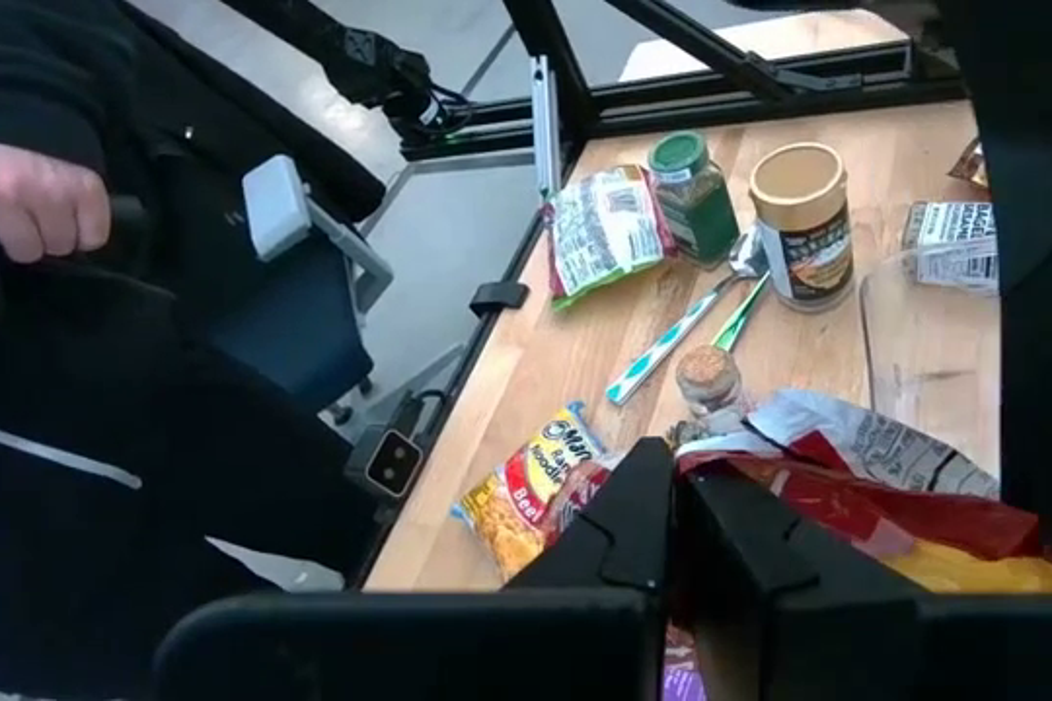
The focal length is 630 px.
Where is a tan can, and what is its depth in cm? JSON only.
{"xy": [799, 178], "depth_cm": 40.0}
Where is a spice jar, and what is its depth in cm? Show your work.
Pixel: (690, 184)
Opposite edges: (673, 135), (716, 263)
Size in the image = √((716 - 673)² + (263 - 135)²) = 135 px
True size ≈ 10.8 cm
Distance from the camera = focal length · true size / size in the image = 630 · 10.8 / 135 = 50.4 cm
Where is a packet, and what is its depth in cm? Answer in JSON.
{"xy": [612, 240], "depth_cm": 54.3}
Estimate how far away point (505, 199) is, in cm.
216.2
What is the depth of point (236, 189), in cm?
120.1
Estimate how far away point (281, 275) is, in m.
1.357
